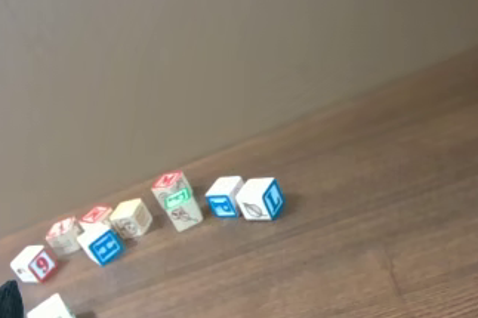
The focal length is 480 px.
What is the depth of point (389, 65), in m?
0.622
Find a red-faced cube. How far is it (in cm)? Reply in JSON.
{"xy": [33, 265], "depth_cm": 52.0}
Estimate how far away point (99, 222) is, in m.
0.527
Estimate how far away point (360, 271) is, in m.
0.357
